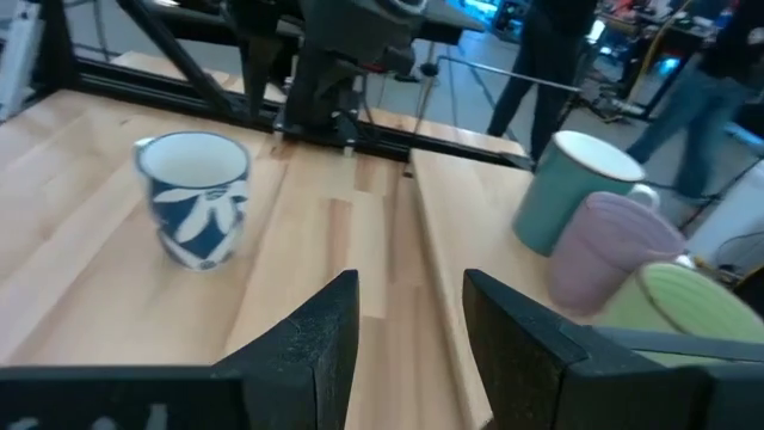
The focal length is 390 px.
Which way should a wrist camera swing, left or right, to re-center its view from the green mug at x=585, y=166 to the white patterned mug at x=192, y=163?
left
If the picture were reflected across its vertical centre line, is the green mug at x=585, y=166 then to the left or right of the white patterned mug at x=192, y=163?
left
